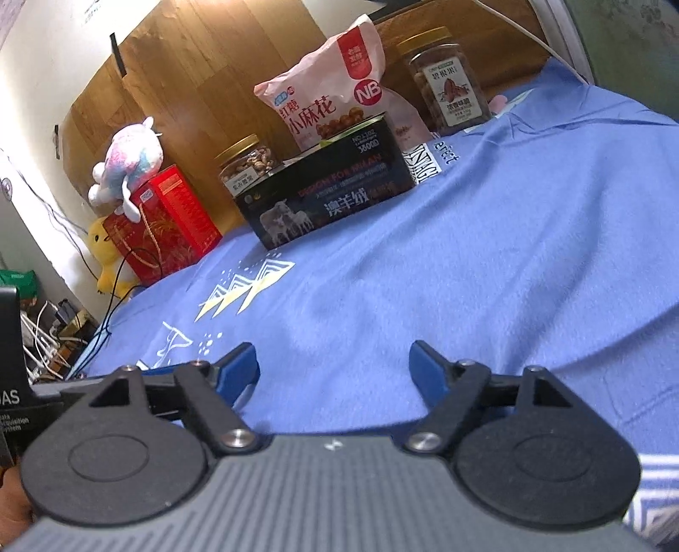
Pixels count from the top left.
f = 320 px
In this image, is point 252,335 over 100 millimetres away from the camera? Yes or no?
Yes
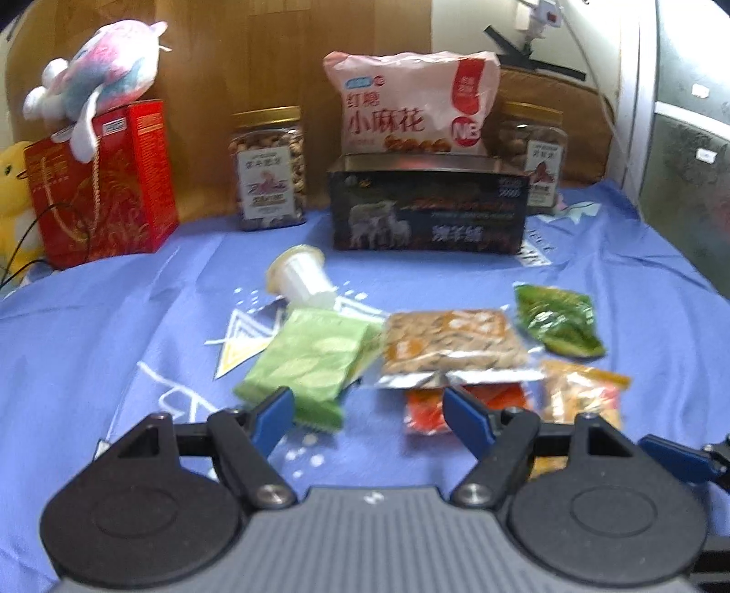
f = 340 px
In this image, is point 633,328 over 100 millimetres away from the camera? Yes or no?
Yes
